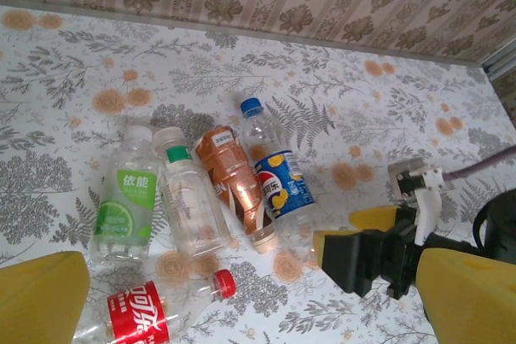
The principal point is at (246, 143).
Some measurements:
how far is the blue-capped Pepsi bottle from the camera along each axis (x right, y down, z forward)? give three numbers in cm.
5.8, 8.1, 40.9

